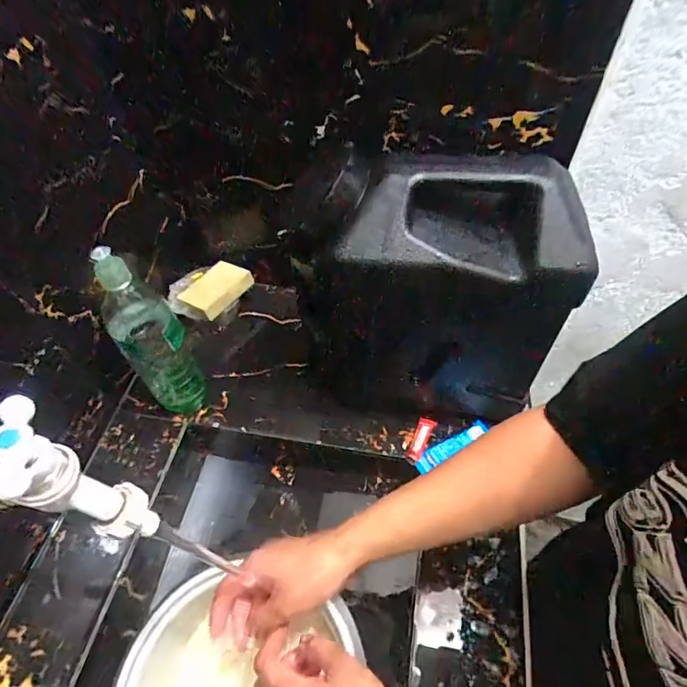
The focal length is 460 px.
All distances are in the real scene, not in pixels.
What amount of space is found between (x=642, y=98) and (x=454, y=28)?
27.5 cm

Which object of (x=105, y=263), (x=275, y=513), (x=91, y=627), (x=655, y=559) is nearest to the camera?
(x=655, y=559)

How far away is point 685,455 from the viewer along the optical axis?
0.34 m

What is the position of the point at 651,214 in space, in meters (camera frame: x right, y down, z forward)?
(0.386, -0.162, 0.574)

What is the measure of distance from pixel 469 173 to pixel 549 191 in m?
0.07

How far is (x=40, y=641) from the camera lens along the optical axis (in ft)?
1.63

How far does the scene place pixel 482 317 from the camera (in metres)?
0.49

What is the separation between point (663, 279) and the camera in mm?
650

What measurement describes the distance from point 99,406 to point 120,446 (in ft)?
0.21

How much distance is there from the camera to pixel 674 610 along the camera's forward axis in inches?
9.04

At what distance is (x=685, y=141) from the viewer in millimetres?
494

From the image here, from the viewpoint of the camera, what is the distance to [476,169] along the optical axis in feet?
1.38

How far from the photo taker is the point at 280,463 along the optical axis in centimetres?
72.0

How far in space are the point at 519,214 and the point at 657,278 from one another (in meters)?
0.38

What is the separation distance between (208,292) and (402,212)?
42.9cm

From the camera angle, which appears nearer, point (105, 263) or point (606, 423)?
point (606, 423)

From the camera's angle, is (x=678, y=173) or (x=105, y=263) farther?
(x=678, y=173)

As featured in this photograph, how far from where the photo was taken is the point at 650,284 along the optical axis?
66.2 centimetres

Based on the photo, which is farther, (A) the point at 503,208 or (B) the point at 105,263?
(B) the point at 105,263

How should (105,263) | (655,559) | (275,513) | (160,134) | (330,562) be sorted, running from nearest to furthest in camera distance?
(655,559) < (330,562) < (105,263) < (160,134) < (275,513)

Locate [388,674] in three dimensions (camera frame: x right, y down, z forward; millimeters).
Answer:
(47, 352, 487)

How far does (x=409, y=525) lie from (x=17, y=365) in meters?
0.43

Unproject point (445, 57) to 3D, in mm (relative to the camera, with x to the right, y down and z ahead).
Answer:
(86, -239, 385)
